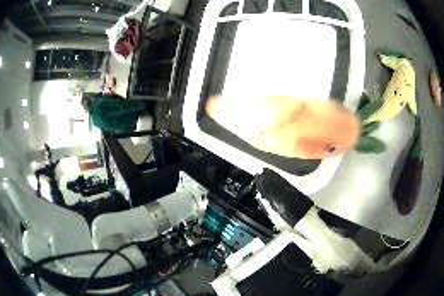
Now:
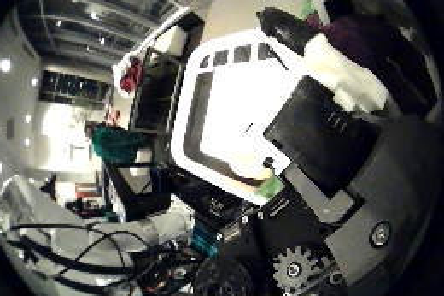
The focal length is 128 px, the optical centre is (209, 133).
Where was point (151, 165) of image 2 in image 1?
[152, 133]
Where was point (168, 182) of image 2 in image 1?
[171, 152]
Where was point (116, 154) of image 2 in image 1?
[116, 125]
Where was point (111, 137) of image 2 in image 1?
[110, 107]
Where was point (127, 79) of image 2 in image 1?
[123, 42]
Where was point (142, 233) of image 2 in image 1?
[151, 220]
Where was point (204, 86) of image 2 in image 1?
[224, 41]
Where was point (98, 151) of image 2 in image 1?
[96, 123]
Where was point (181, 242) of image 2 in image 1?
[192, 222]
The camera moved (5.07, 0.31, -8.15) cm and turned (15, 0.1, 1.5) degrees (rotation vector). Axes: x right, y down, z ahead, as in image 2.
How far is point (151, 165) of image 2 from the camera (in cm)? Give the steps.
Match in image 1: (152, 133)
Lens distortion: small
Corrected for the turn = (152, 133) rotated by (-15, -0.1, -1.5) degrees = (150, 169)
Shift in y = 169 − 165 = 4 px, too small to triangulate
Estimated depth ≈ 133.2 cm
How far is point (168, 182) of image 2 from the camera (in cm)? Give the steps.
Match in image 1: (171, 152)
Lens distortion: small
Corrected for the turn = (171, 152) rotated by (-15, -0.1, -1.5) degrees = (169, 190)
Shift in y = 190 − 182 = 8 px, too small to triangulate
Estimated depth ≈ 129.9 cm
